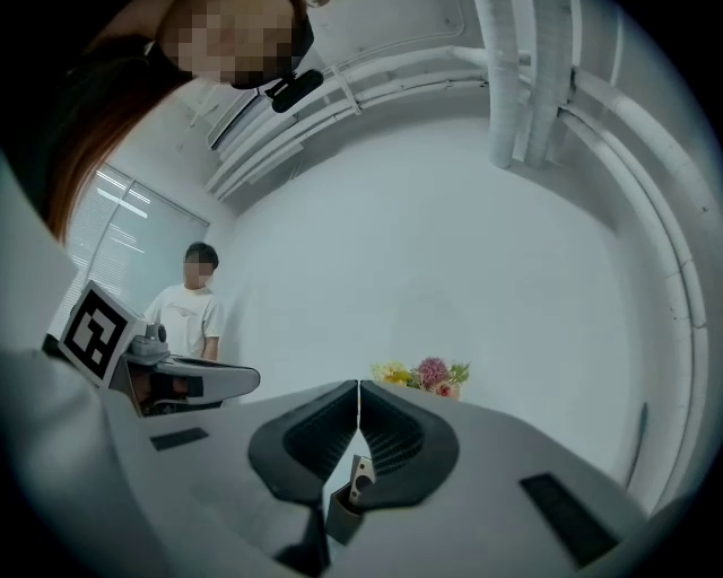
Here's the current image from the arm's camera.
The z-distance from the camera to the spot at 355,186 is 36 in.
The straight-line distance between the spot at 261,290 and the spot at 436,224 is 42 in.
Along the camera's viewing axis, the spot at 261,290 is 40 in out.
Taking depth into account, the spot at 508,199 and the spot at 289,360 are 48 in apart.
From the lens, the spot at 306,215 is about 41 in away.
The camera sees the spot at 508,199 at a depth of 21 in.
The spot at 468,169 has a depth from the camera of 25 in.
